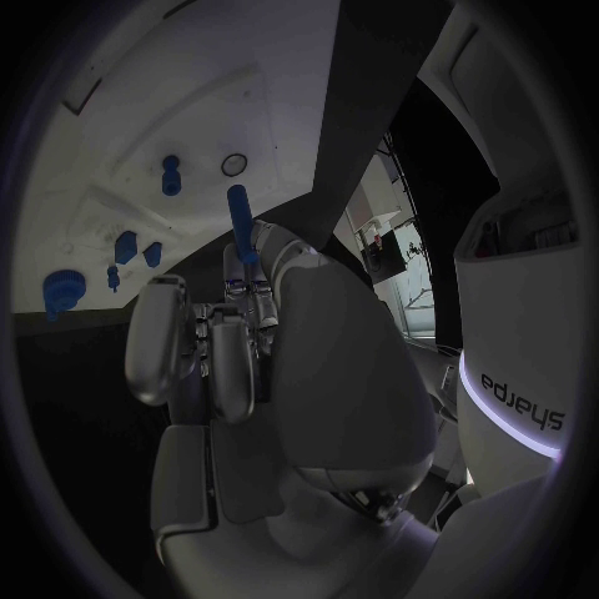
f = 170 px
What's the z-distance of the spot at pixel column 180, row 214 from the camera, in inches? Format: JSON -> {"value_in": 5.2}
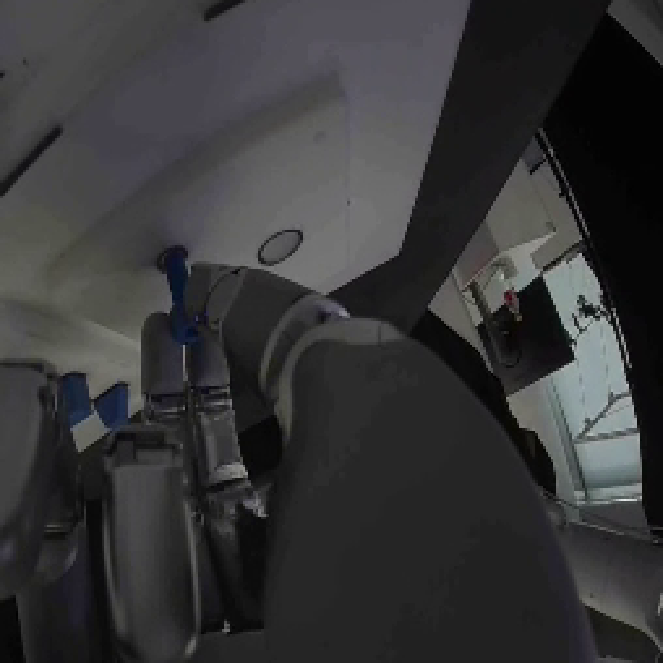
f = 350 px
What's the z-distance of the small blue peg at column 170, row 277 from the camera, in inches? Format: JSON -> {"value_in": 4.6}
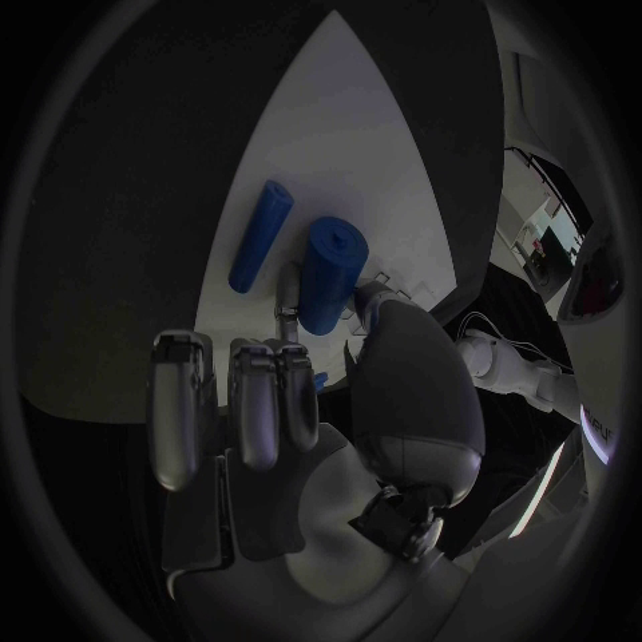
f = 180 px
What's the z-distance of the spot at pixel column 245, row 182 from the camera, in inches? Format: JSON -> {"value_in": 2.6}
